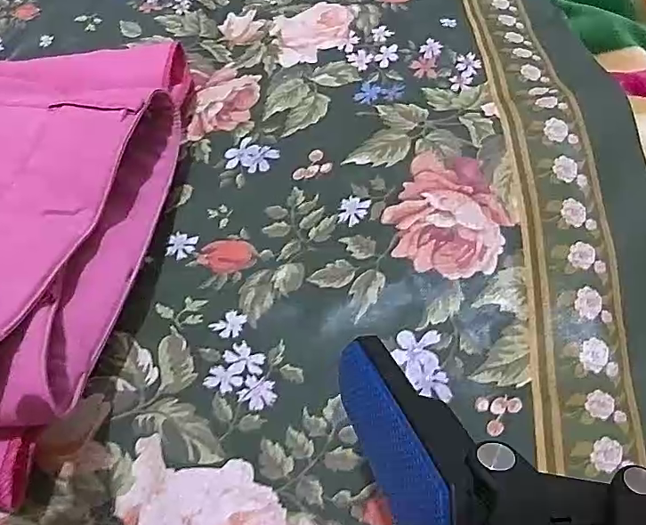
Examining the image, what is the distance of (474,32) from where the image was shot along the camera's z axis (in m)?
0.275

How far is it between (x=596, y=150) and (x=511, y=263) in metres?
0.065

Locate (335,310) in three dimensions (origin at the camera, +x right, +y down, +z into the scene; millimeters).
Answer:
(5, 17, 200)

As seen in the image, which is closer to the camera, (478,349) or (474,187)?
(478,349)

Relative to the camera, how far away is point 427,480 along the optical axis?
0.082 metres

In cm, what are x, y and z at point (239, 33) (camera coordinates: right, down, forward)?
(-4.9, -14.7, 33.0)

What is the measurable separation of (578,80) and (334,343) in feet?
0.542

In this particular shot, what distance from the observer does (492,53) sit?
10.32 inches

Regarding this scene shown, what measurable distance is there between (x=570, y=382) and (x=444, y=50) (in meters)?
0.179

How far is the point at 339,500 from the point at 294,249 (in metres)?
0.104

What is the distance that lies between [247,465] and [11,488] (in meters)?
0.070

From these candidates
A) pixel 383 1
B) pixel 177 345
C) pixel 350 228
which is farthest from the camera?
pixel 383 1

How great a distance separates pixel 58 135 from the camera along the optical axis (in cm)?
21.6

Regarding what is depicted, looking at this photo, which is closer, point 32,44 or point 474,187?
point 474,187

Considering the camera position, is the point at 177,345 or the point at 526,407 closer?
the point at 526,407

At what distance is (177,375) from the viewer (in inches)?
7.17

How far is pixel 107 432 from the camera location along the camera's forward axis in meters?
0.158

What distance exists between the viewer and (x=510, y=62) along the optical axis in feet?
0.834

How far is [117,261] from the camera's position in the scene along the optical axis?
0.190 m

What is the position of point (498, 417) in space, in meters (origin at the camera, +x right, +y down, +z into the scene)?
(0.058, 0.049, 0.165)

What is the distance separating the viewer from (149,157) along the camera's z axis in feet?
0.758

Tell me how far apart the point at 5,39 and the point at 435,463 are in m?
0.370

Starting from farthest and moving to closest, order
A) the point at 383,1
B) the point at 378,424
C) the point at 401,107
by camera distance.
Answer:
the point at 383,1, the point at 401,107, the point at 378,424
